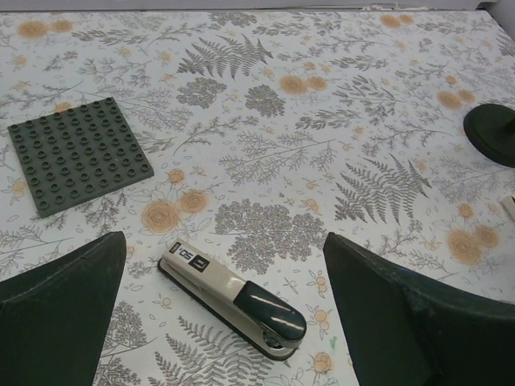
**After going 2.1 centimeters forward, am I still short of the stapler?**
Yes.

